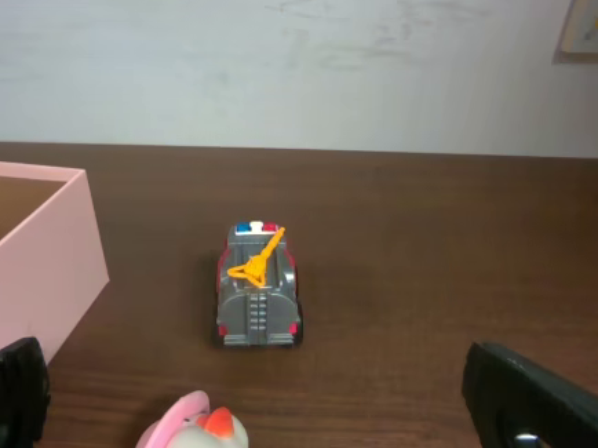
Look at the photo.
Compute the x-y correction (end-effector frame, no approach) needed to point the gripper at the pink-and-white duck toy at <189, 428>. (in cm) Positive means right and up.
(-3.6, -12.5)
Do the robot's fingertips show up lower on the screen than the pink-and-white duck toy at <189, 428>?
no
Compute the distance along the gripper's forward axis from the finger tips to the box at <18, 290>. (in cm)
14.1
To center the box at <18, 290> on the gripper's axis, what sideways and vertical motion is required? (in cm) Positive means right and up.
(-14.2, -8.5)
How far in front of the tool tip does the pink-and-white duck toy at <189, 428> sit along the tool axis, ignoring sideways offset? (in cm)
8.2
